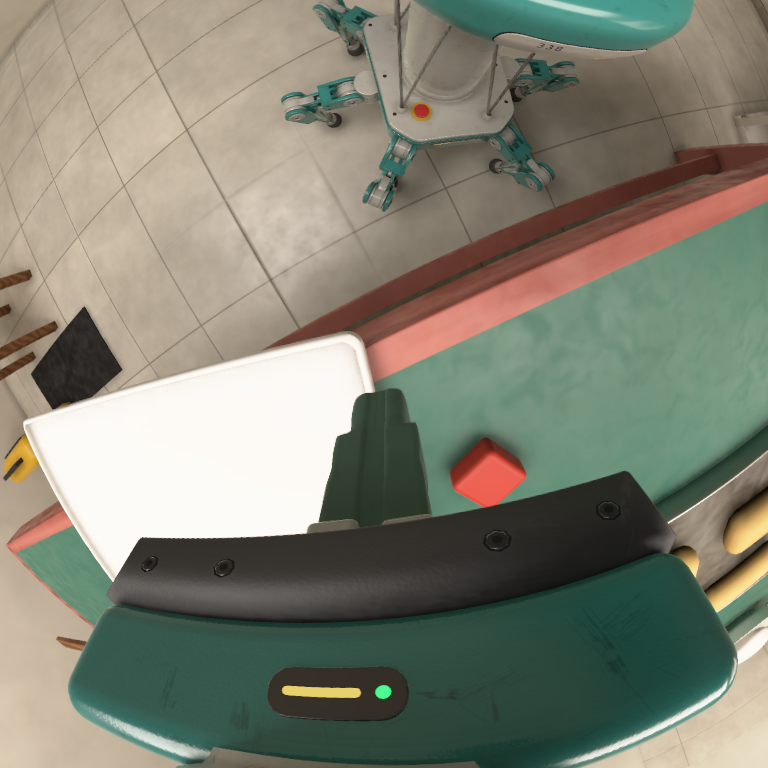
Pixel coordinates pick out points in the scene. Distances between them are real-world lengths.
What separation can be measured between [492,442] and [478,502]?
5.5 cm

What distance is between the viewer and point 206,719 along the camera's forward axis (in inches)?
1.21

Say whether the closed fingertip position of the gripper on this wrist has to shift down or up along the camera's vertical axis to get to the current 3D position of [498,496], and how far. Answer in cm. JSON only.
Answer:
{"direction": "down", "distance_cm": 8.6}

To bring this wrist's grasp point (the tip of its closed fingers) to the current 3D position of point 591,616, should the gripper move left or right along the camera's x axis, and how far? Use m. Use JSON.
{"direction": "right", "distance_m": 0.028}

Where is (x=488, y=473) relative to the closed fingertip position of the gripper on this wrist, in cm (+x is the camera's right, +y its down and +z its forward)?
(8.5, 6.1, 13.2)

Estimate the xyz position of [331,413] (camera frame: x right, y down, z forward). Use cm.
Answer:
(-4.1, 2.3, 28.2)

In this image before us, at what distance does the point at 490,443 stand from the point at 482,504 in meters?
0.06

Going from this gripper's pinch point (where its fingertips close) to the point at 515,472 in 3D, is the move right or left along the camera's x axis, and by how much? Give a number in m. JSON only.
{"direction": "right", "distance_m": 0.110}

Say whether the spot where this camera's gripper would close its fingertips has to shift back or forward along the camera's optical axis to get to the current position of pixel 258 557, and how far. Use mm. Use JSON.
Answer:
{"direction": "back", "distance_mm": 91}

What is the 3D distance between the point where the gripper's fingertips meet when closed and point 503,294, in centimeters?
15.2

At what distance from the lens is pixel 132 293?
3.515 ft

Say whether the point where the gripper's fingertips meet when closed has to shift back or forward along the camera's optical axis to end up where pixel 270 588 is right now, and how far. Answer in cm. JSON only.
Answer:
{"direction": "back", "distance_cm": 9.8}

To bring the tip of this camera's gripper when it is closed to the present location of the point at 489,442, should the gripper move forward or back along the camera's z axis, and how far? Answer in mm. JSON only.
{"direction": "forward", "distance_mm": 137}

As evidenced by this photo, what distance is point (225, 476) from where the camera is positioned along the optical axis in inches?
12.19

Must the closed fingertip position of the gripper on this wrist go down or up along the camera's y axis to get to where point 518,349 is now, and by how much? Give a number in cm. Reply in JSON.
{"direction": "up", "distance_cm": 3.8}

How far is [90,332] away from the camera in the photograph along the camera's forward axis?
111.7cm

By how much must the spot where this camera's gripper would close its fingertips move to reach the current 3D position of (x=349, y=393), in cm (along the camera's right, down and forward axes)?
(-2.6, -0.4, 12.3)

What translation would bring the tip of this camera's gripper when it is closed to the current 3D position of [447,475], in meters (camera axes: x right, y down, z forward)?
(0.058, 0.071, 0.167)

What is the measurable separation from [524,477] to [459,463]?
58 mm

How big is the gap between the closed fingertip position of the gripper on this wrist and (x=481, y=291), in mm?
145
